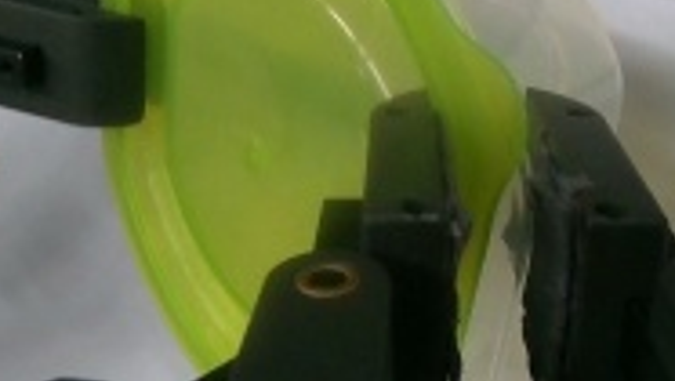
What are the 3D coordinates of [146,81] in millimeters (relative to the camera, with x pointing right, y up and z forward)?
(-41, 24, 174)

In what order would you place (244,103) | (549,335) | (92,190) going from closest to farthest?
(549,335) < (244,103) < (92,190)

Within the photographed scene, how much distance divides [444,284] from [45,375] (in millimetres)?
228

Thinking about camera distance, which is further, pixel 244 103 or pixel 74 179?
pixel 74 179

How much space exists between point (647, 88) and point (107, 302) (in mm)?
185

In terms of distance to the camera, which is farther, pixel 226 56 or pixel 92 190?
pixel 92 190

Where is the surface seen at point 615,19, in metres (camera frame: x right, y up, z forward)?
(0.080, 0.049, 0.217)

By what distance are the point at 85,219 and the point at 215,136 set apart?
0.163 m

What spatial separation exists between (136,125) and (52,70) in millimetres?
20

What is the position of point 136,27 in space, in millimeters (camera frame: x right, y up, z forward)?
(-40, 33, 158)

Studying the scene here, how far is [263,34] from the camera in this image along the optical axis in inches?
5.72

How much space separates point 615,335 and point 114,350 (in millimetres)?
212

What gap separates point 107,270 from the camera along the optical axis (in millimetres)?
282

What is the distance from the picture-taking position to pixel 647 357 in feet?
0.250

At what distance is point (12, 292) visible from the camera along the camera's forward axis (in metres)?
0.304

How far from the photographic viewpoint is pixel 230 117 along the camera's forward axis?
152 mm

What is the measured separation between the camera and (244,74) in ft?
0.490

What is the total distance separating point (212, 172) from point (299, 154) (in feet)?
0.086

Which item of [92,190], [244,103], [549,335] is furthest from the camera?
[92,190]

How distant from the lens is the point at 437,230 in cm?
7.4

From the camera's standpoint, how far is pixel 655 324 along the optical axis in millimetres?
71

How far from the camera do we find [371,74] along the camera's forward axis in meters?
0.126
